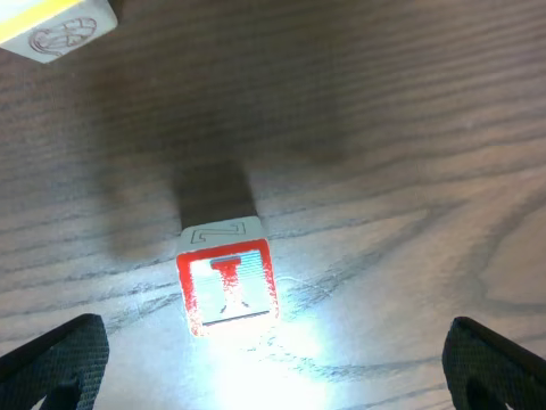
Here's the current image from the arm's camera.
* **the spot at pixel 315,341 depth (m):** 0.162
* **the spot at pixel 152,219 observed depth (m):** 0.141
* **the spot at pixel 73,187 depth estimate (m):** 0.135
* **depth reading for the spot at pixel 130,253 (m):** 0.142
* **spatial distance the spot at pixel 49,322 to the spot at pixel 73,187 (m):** 0.055
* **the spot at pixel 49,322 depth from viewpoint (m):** 0.143
